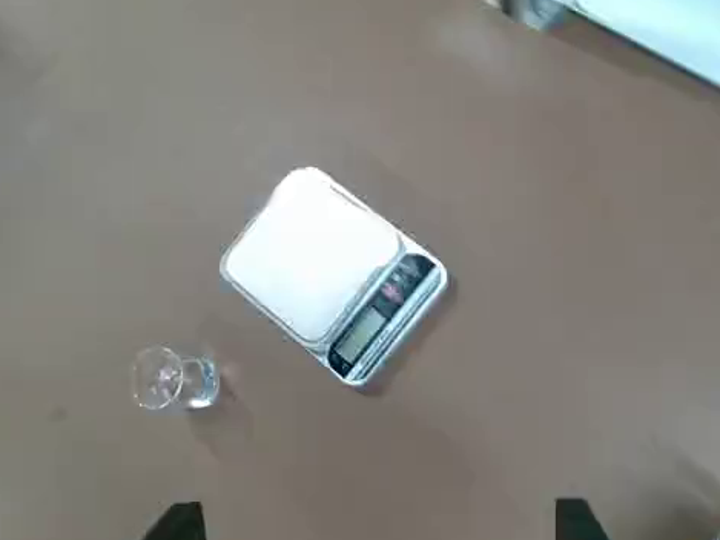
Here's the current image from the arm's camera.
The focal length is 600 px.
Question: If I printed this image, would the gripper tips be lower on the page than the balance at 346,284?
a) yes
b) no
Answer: a

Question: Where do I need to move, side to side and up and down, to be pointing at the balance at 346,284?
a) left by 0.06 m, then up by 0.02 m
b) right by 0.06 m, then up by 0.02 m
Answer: a

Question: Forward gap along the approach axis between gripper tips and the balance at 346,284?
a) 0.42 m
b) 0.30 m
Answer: a

